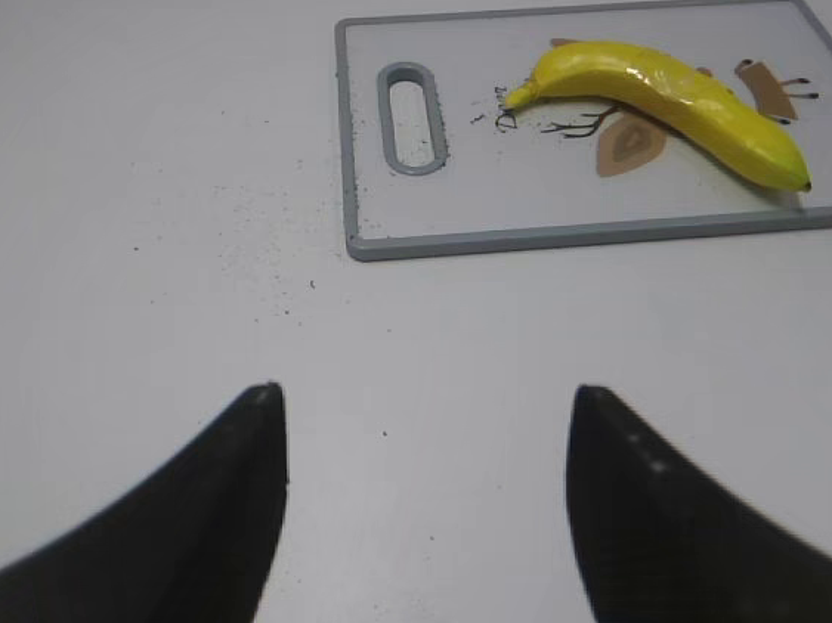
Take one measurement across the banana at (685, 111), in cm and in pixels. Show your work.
Actual span ≈ 16.0 cm
Edge pixels: (535, 66), (793, 143)
Span in the image = √((793 - 535)² + (143 - 66)²) = 269 px
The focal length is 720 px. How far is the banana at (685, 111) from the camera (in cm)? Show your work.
Distance = focal length × actual span / span in the image = 720 × 16.0 / 269 = 42.8 cm
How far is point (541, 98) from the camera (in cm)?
49.0
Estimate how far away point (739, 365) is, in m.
0.365
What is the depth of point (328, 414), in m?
0.355
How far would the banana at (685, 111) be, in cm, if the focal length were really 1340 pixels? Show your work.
Distance = focal length × actual span / span in the image = 1340 × 16.0 / 269 = 79.7 cm
